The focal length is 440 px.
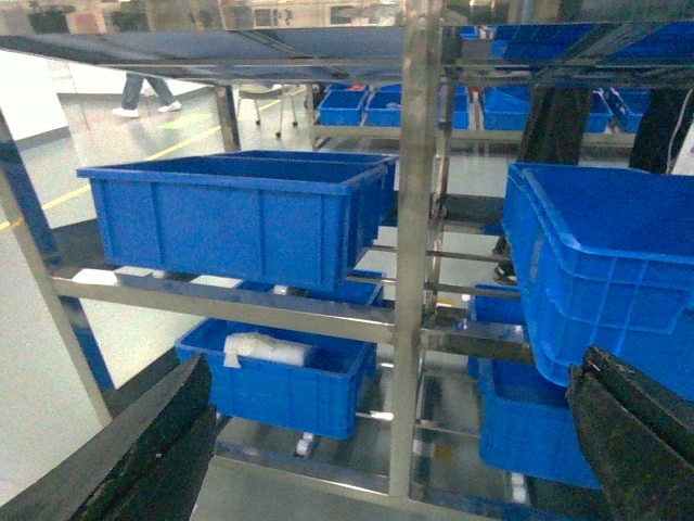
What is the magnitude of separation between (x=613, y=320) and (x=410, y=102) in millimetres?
308

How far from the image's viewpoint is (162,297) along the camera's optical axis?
0.713m

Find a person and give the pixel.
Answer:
(133, 89)

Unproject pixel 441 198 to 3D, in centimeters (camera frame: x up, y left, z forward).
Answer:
(21.2, -25.1, 129.4)

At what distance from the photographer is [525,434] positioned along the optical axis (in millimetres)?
843

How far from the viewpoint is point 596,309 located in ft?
1.401

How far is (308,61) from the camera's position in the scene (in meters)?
0.730

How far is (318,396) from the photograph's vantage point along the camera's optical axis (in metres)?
0.920

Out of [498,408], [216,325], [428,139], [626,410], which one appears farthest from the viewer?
[216,325]

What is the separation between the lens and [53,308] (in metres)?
0.798

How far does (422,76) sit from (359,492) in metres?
0.748

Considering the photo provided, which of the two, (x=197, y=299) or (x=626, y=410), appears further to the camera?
(x=197, y=299)

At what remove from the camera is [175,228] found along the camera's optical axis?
72.4cm

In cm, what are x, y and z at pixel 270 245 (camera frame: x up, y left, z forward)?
(3.8, 13.4, 68.9)

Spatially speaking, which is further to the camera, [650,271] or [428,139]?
[428,139]

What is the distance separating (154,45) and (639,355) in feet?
2.391

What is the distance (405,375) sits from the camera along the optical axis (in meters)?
0.668

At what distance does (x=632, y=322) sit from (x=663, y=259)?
0.071 meters
